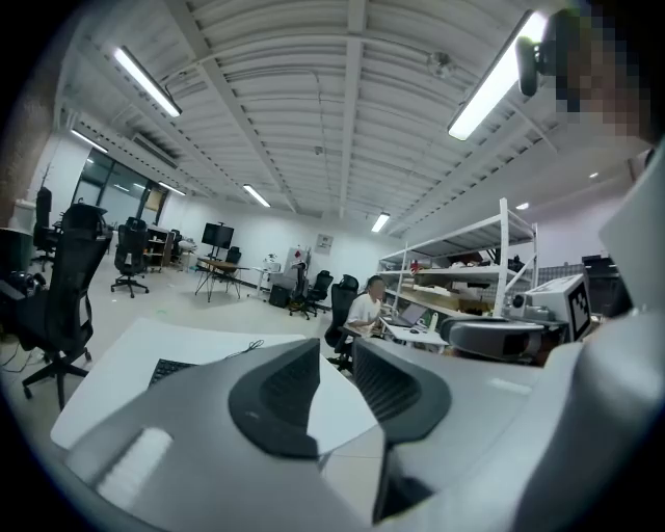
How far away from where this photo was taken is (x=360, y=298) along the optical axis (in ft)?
5.36

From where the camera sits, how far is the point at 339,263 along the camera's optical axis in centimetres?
463.0

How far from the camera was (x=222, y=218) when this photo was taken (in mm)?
4694

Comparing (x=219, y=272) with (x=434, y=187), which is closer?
(x=434, y=187)

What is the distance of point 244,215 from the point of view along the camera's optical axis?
4804mm

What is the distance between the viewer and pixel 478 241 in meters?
1.50

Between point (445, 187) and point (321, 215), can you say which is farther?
point (321, 215)

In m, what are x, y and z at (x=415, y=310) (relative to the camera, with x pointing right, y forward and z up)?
(0.904, 1.656, -0.537)

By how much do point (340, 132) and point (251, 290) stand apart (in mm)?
4421

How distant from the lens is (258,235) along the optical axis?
15.631ft

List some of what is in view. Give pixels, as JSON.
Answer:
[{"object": "keyboard", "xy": [171, 368]}]

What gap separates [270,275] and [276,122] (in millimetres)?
3920

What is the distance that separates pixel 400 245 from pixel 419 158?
3.23 meters

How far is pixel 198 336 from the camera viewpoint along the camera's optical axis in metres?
0.49

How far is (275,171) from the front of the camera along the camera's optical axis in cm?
299.7

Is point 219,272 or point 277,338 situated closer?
point 277,338

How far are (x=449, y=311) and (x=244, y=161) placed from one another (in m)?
4.34

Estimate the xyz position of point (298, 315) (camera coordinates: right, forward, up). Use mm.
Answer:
(-836, 3389, -1171)
